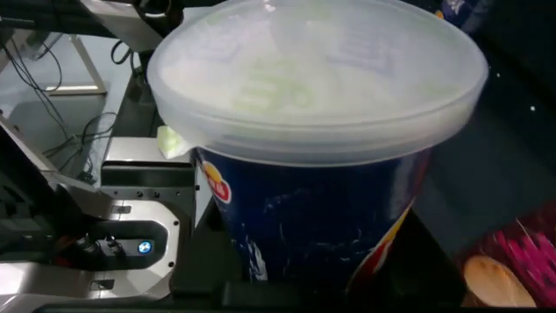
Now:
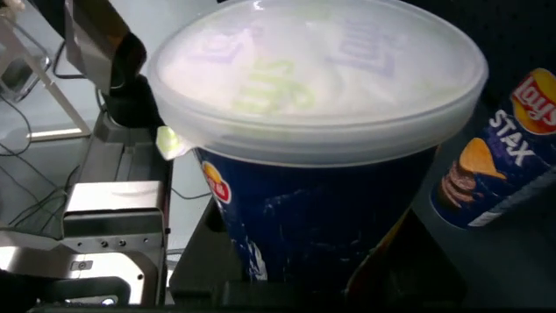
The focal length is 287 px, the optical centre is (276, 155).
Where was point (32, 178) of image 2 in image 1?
[53, 125]
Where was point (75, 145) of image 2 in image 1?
[92, 100]
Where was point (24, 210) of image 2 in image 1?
[45, 152]
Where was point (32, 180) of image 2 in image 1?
[52, 127]
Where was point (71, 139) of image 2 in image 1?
[88, 95]
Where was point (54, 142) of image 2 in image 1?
[73, 96]
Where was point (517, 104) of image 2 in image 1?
out of view
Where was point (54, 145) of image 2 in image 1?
[73, 99]
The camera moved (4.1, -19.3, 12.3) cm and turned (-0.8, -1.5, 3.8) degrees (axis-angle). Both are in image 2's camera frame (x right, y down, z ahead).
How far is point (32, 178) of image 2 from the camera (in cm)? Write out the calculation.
In image 1: (53, 125)
Lens distortion: small
Corrected for the turn = (53, 125) rotated by (0.8, 1.5, -3.8) degrees = (63, 136)
Disparity in y = 136 - 178 = -42 px
Pixels from centre = 136 - 155 = -19 px
Depth = (focal length * move down - pixels from centre * move ahead) / disparity = (287 * (-19.3) - (-19) * 12.3) / (-42) = (-5539.1 - (-233.7)) / (-42) = -5305.4 / (-42) = 126.3 cm
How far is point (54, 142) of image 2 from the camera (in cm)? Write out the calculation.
In image 1: (73, 96)
Lens distortion: small
Corrected for the turn = (73, 96) rotated by (0.8, 1.5, -3.8) degrees = (80, 106)
Disparity in y = 106 - 142 = -36 px
Pixels from centre = 106 - 155 = -49 px
Depth = (focal length * move down - pixels from centre * move ahead) / disparity = (287 * (-19.3) - (-49) * 12.3) / (-36) = (-5539.1 - (-602.7)) / (-36) = -4936.4 / (-36) = 137.1 cm
